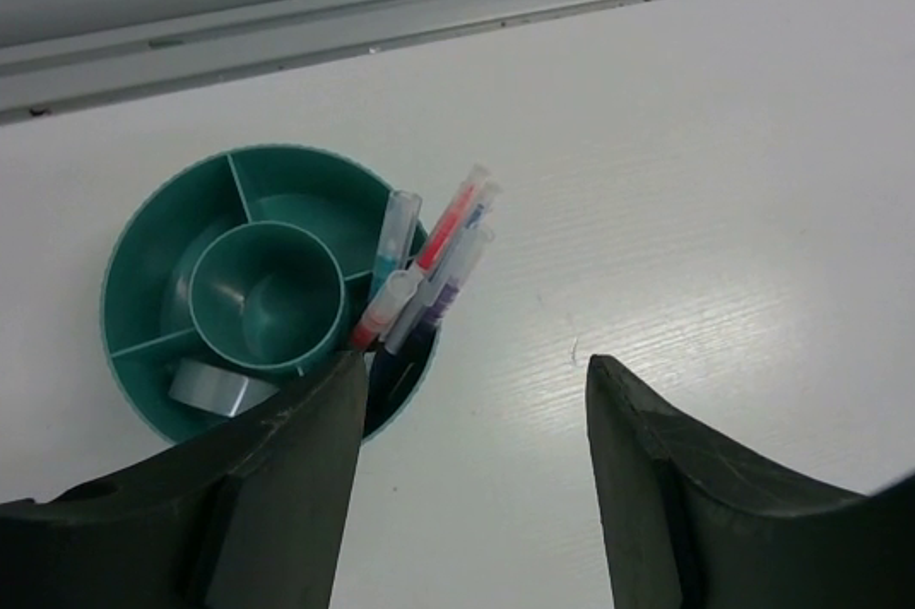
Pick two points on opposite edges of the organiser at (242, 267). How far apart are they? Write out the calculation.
Real size ~ 14.5 cm
Edge pixels: (107, 350), (391, 189)
Apparent size = sqrt((391 - 107)**2 + (350 - 189)**2) = 326 px
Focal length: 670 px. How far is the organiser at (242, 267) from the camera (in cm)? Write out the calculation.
Distance from the camera = focal length * real size / apparent size = 670 * 14.5 / 326 = 29.8 cm
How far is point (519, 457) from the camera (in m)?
0.397
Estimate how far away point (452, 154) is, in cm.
42.1
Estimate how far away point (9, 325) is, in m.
0.367
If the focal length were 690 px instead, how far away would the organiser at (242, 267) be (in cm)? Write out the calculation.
Distance from the camera = focal length * real size / apparent size = 690 * 14.5 / 326 = 30.7 cm
